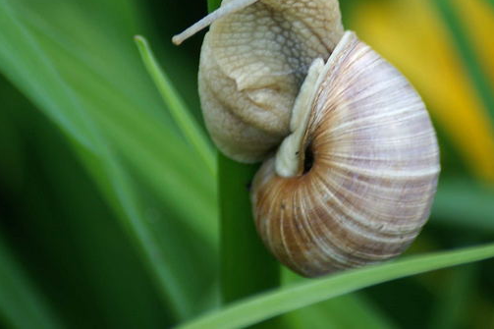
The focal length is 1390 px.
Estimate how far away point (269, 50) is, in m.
0.224
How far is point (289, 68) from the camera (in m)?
0.225
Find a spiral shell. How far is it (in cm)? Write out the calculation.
Position in the image: (348, 167)
Edge pixels: (312, 275), (383, 59)
Span in the image = sqrt((383 - 312)^2 + (275 - 59)^2) = 227 px
Real span ≈ 3.4 cm
Distance from the camera = focal length * real span / span in the image = 1390 * 3.4 / 227 = 20.8 cm
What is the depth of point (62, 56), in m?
0.238
